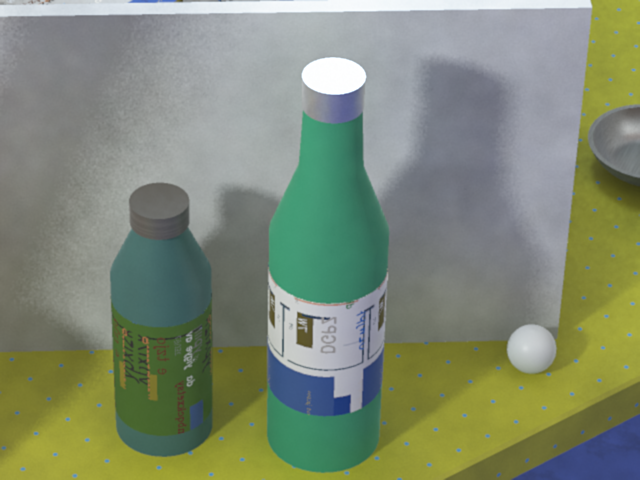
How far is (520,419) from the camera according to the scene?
1.341 metres

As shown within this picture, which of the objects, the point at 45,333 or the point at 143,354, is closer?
the point at 143,354

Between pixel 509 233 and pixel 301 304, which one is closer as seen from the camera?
pixel 301 304

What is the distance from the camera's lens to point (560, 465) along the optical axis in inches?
89.86

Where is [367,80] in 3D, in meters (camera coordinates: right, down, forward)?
(0.024, -0.082, 1.277)

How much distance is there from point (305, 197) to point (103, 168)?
13.9 centimetres

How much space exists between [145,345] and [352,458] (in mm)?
128

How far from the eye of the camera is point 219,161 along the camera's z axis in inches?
51.30

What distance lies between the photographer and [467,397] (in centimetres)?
135.4

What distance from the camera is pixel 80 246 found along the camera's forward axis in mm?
1332

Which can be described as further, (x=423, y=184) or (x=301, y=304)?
(x=423, y=184)

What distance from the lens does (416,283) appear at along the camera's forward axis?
4.470 ft

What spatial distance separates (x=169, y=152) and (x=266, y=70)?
71 mm

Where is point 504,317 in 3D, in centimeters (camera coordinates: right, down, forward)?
(10.2, 4.3, 138.1)

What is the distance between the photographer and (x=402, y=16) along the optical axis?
4.113ft

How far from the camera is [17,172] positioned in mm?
1300

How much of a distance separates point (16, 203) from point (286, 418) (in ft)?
0.598
